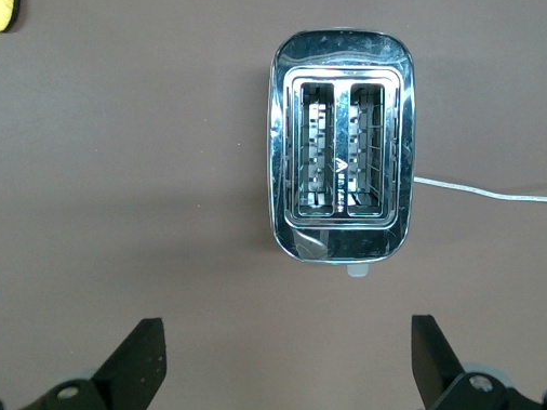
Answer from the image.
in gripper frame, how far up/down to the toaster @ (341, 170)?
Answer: Up by 1.1 in
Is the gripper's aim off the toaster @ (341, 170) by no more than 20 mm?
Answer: No
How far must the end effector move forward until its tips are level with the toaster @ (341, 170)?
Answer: 11.3 in
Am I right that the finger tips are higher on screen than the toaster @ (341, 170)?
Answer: No
